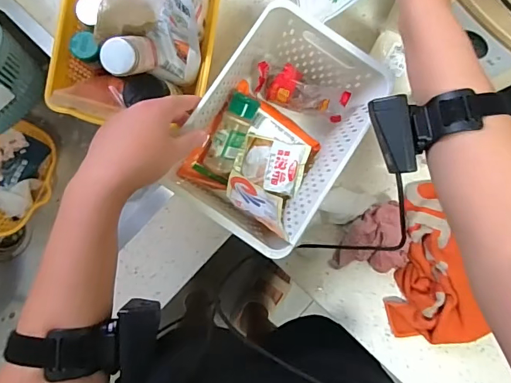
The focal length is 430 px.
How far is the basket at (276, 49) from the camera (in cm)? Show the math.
Edges: (338, 34), (214, 221)
Physical span ~ 29.4 cm
Span in pixels = sqrt((338 - 214)**2 + (221 - 34)**2) = 224 px
Depth = focal length * physical span / span in pixels = 430 * 29.4 / 224 = 56.4 cm
